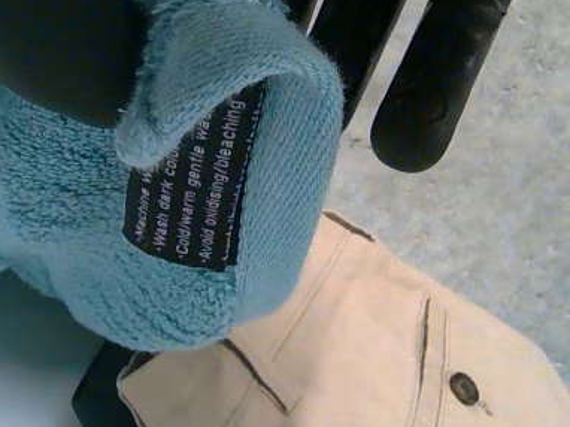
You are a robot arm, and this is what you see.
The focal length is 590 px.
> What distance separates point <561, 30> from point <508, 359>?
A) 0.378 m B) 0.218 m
A
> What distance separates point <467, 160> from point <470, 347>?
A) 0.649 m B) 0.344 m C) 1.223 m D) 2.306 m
B
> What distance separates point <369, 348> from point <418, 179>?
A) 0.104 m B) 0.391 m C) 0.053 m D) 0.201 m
B
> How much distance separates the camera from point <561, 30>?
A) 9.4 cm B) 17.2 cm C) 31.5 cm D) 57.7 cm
D
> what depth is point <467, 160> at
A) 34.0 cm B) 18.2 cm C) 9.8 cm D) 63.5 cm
D
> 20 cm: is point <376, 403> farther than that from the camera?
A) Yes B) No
A
